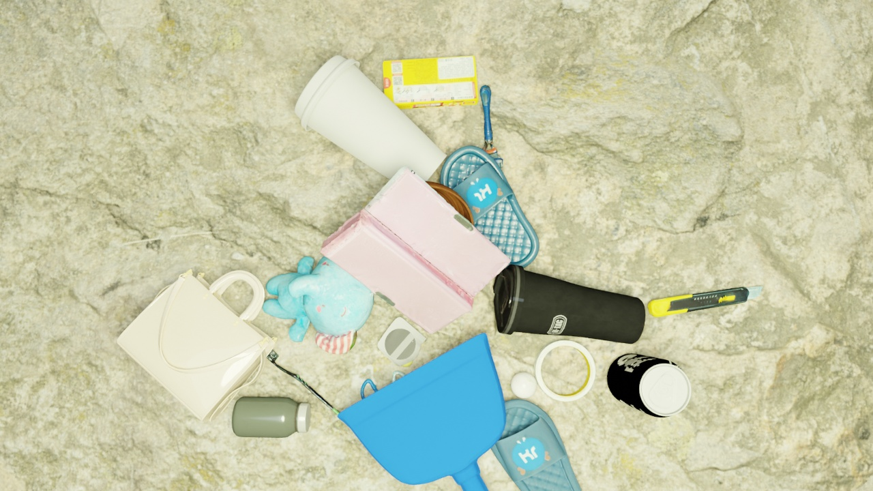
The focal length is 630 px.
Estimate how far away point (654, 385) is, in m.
0.87
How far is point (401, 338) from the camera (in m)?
0.97
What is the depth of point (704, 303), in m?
0.98
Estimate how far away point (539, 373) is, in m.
0.97
